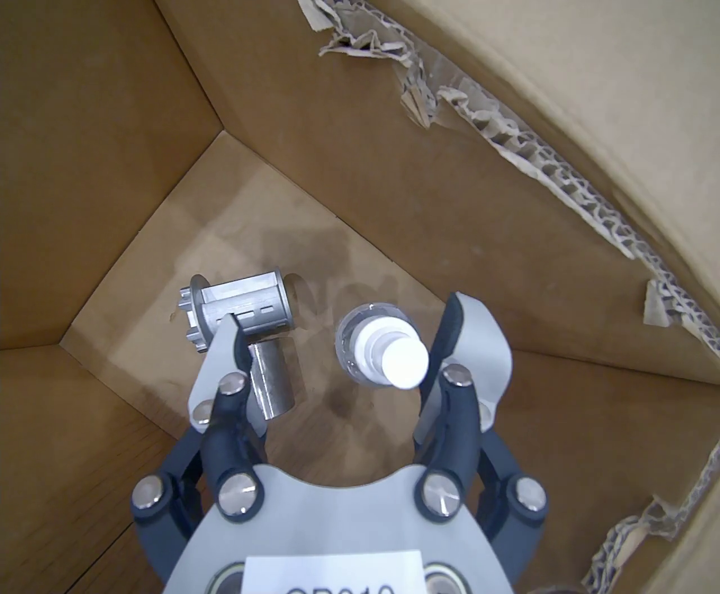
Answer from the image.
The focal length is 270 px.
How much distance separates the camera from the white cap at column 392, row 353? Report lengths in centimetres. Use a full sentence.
Relative to the camera, the white cap at column 392, row 353 sits at a depth of 8.6 centimetres.
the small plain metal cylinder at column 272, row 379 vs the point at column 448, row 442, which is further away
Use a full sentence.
Seen from the camera, of the small plain metal cylinder at column 272, row 379 and the point at column 448, row 442 the further one is the small plain metal cylinder at column 272, row 379.
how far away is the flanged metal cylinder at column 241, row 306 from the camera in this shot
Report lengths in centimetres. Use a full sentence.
Relative to the camera, the flanged metal cylinder at column 241, row 306 sits at a depth of 17.0 centimetres.
